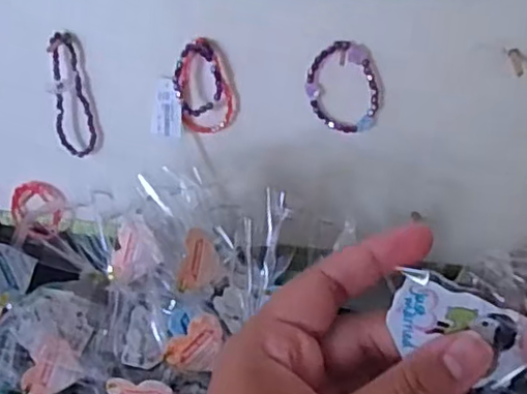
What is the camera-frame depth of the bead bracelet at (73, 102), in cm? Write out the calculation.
Opposite edges: (57, 31), (83, 158)
Actual size across the line of sight: about 12.7 cm
Size in pixels = sqrt((83 - 57)^2 + (158 - 31)^2) = 130 px
Focal length: about 670 px
Depth = focal length * actual size / size in pixels = 670 * 12.7 / 130 = 65.5 cm
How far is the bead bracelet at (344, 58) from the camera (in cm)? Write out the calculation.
Opposite edges: (344, 39), (344, 134)
Actual size across the line of sight: about 8.3 cm
Size in pixels = 134 - 39 = 95 px
Depth = focal length * actual size / size in pixels = 670 * 8.3 / 95 = 58.5 cm
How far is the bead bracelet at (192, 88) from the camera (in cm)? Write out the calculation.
Opposite edges: (195, 38), (217, 133)
Actual size across the line of sight: about 8.9 cm
Size in pixels = sqrt((217 - 195)^2 + (133 - 38)^2) = 98 px
Depth = focal length * actual size / size in pixels = 670 * 8.9 / 98 = 60.8 cm
